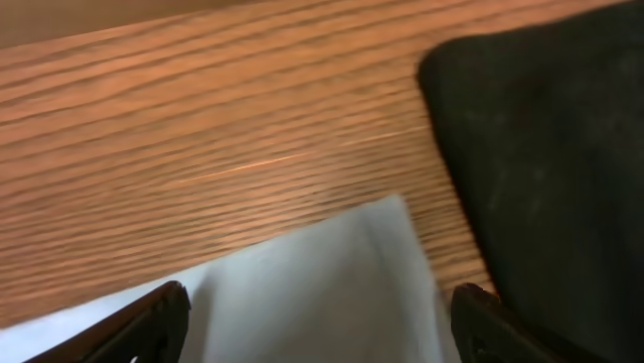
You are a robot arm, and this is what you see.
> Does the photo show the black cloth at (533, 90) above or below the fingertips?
In the photo, the black cloth at (533, 90) is above the fingertips.
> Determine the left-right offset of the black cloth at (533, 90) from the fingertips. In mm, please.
That's 87 mm right.
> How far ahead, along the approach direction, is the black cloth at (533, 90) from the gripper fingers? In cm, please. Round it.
About 6 cm, forward only.
